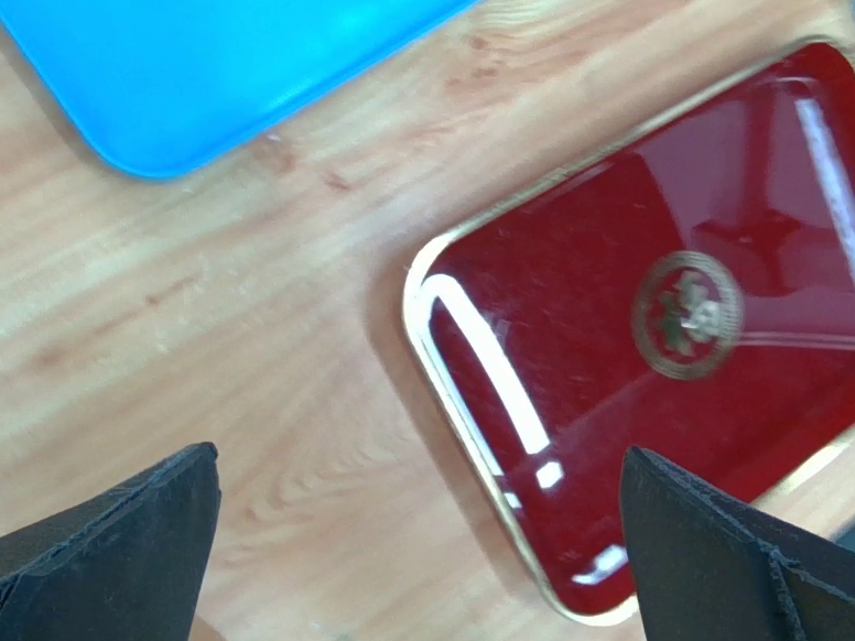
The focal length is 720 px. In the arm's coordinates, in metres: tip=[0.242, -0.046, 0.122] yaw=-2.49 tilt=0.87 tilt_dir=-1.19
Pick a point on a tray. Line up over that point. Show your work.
Tray: at (683, 306)
Going straight down, the gripper lands at: (322, 415)
Gap right in the image ≈ 0.157 m
Gap up in the image ≈ 0.044 m
Image right, in the arm's axes = (cos(yaw), sin(yaw)) = (cos(-2.49), sin(-2.49)) = (-0.795, -0.606)
Image up, in the arm's axes = (-sin(yaw), cos(yaw)) = (0.606, -0.795)
Move = gap right × image right + gap up × image up = 0.157 × (-0.795, -0.606) + 0.044 × (0.606, -0.795) = (-0.098, -0.130) m
New position = tip + move = (0.242, -0.046) + (-0.098, -0.130) = (0.144, -0.176) m
Length of the move = √((-0.098)² + (-0.130)²) = 0.163 m
Lined up to begin with (within 0.02 m)? 0.163 ≥ 0.02, so no
